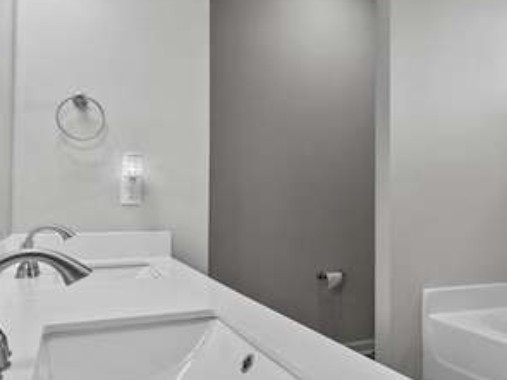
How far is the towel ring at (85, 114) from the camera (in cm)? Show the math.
Opposite edges: (54, 118), (107, 118)
Physical size ≈ 19.9 cm
Size in pixels = 107 - 54 = 53 px
Focal length ≈ 480 px
Depth = focal length × physical size / size in pixels = 480 × 19.9 / 53 = 180.2 cm
